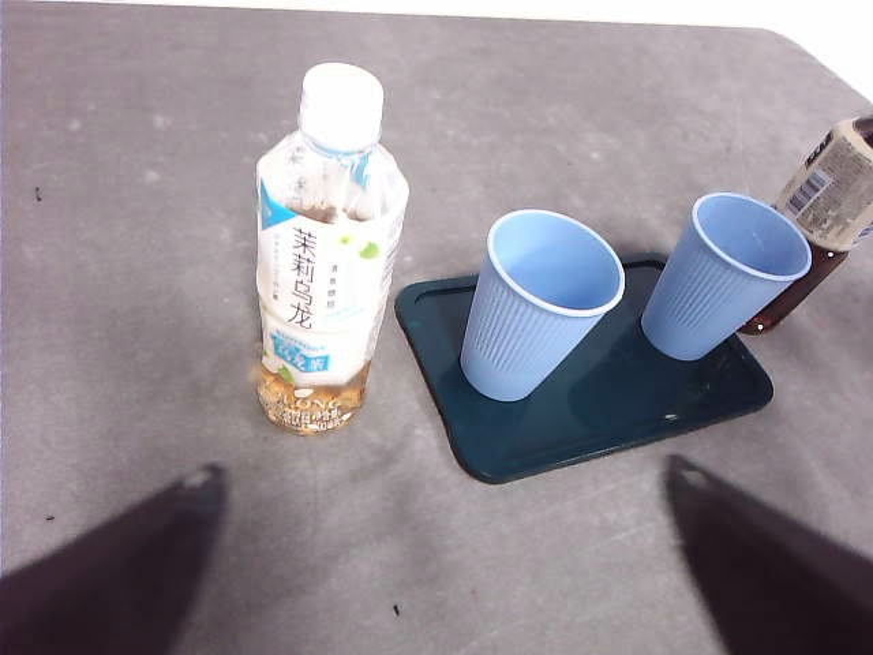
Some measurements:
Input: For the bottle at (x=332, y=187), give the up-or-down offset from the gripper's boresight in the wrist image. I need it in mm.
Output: Up 38 millimeters
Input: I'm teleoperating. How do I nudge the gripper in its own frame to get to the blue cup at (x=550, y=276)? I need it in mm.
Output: Right 66 millimeters, down 37 millimeters, forward 281 millimeters
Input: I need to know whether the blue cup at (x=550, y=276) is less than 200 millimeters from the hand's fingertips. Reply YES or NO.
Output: NO
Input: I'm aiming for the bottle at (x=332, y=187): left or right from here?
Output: Left
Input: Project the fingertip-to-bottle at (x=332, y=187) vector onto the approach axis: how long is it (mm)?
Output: 140 millimeters
